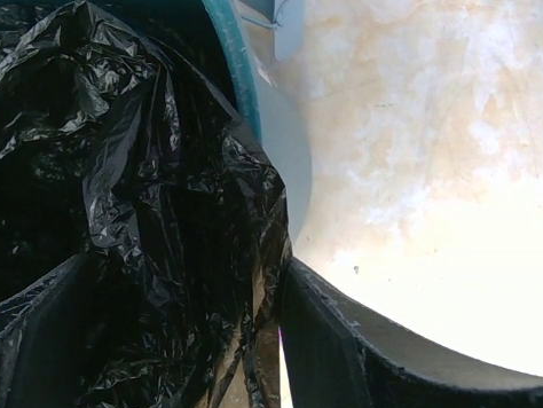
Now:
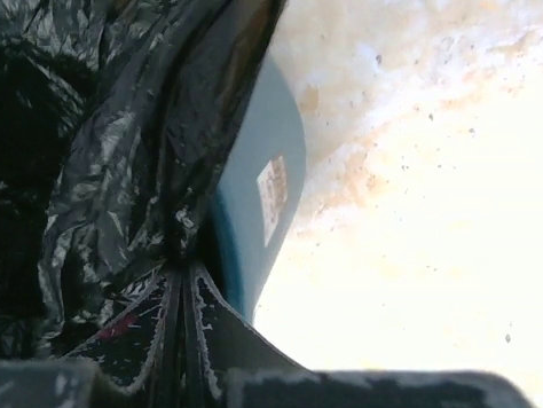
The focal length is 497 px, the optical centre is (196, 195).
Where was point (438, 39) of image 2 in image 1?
[411, 264]
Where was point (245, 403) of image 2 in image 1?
on the gripper
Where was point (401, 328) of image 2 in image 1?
out of view
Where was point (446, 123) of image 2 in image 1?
hidden
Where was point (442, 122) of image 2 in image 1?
hidden
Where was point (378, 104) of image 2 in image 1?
hidden
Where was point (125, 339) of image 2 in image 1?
on the gripper
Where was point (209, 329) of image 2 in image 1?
on the gripper
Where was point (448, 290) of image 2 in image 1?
out of view
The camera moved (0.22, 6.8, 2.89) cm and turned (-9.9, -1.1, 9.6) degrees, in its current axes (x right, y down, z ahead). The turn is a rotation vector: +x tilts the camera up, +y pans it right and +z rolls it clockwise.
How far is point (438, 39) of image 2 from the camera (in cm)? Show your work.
Match in image 1: (411, 264)
Lens distortion: small
Corrected for the turn = (411, 264) rotated by (9.9, 1.1, -9.6) degrees = (423, 141)
Disparity in y = 141 − 39 = 102 px
Pixels from centre = 141 − 195 = -54 px
Depth = (focal length × move down − pixels from centre × move ahead) / disparity = (497 × 6.8 − (-54) × 2.89) / 102 = (3379.6 − (-156.06)) / 102 = 3535.66 / 102 = 34.7 cm
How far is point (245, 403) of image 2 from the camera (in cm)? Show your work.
Match in image 1: it moves with the camera, so can't triangulate
Depth ≈ 3.2 cm
